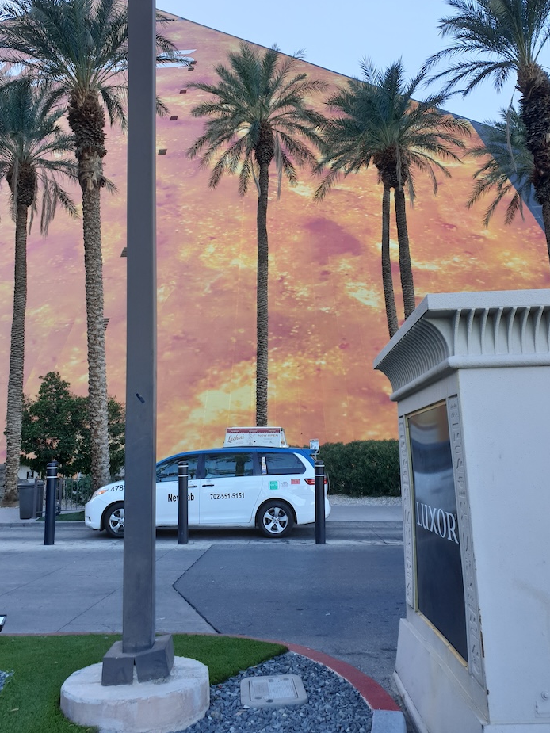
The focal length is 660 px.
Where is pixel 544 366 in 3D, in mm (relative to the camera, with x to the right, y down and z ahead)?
(1212, 0, 2967)

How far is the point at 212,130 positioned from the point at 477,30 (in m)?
8.51

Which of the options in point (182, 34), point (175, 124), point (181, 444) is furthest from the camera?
point (182, 34)

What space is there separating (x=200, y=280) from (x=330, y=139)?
371 inches

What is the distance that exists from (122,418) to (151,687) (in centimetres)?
1688

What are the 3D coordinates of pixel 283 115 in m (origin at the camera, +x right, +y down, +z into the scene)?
(0.27, -8.10, 21.20)

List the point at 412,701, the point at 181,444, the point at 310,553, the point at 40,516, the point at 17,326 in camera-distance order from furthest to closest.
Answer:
the point at 181,444 → the point at 17,326 → the point at 40,516 → the point at 310,553 → the point at 412,701

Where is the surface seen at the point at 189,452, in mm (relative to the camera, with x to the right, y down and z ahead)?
(-1538, 1545, 11801)

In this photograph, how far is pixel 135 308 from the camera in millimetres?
3790

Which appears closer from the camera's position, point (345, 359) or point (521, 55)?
point (521, 55)

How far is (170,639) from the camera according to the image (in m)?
3.84

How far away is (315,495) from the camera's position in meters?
11.4

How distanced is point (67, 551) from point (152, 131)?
8.30 metres

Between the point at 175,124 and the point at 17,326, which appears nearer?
the point at 17,326

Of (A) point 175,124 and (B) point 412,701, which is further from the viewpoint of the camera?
(A) point 175,124

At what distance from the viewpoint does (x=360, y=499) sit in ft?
55.9

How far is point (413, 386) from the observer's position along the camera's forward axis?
12.4 feet

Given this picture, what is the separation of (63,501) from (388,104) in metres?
14.4

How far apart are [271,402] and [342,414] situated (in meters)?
2.64

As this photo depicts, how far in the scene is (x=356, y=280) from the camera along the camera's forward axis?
91.1 feet

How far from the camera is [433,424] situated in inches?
140

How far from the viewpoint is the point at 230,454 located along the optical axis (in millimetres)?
11918

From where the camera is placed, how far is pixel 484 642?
2.76 m
